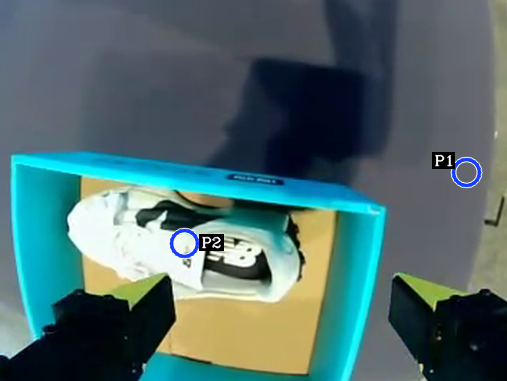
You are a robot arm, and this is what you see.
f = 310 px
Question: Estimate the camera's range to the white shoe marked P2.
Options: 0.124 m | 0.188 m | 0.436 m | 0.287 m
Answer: 0.287 m

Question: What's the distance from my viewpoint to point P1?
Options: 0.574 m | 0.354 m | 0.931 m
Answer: 0.354 m

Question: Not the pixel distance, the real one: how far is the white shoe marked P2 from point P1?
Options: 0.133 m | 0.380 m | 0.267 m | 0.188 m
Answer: 0.380 m

